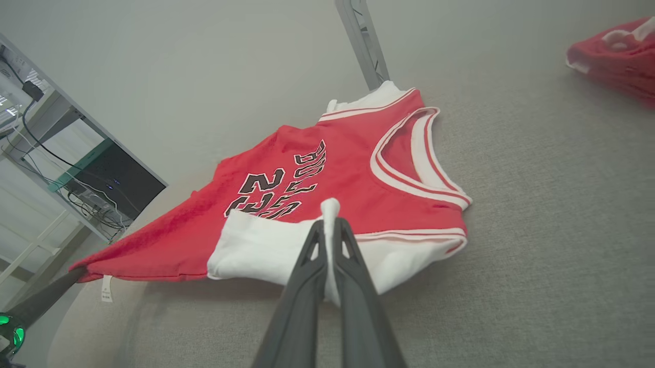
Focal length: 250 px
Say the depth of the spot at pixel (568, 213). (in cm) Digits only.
17.4
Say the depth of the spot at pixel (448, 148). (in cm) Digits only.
27.1
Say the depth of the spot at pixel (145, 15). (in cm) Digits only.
57.4
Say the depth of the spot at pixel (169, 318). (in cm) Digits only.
29.3
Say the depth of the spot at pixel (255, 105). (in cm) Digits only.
71.3
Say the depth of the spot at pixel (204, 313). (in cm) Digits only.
27.2
